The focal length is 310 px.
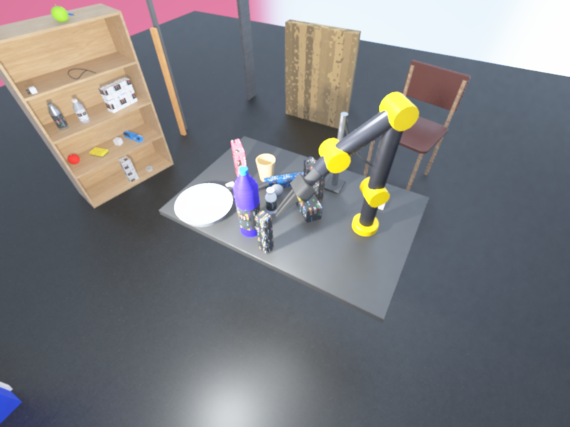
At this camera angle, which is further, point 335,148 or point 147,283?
point 147,283

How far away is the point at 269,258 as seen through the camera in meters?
1.164

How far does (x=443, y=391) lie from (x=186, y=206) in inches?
61.12

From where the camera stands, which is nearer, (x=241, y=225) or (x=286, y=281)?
(x=241, y=225)

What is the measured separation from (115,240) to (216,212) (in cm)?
132.7

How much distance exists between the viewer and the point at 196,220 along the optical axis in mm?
1292

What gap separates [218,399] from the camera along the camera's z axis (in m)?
1.552

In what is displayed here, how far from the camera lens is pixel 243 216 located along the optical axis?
3.771 feet

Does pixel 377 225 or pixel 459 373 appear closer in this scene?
pixel 377 225

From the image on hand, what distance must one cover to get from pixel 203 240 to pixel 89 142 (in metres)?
1.239

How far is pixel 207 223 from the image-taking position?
1227 mm

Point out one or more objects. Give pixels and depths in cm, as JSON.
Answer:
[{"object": "cup", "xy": [266, 169], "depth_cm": 138.4}, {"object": "bottle", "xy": [271, 201], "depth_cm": 126.1}, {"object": "box", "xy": [311, 209], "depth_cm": 123.7}]

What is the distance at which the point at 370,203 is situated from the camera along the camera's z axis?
1.094 m

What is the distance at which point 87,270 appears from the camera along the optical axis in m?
2.070

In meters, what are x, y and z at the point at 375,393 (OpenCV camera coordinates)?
(0.456, 0.907, 1.561)

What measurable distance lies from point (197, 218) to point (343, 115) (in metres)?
0.711

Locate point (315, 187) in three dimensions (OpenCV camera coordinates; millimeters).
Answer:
(127, -109, 1305)

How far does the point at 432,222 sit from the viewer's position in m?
2.326
